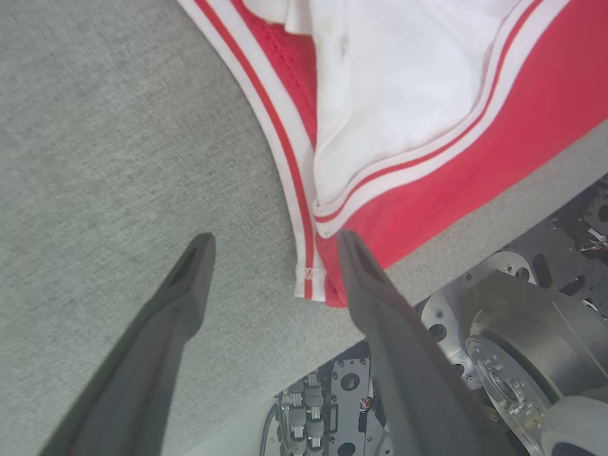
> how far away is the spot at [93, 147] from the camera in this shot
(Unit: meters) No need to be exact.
0.11 m.
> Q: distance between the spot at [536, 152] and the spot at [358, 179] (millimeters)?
About 105 mm, straight-line.
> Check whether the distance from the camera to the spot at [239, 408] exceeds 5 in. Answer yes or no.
Yes.
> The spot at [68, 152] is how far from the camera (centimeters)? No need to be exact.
Maybe 11 cm.
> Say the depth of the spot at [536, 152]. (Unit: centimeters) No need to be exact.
The camera is 16 cm from the spot at [536, 152].
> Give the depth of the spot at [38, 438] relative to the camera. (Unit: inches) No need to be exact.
6 in.
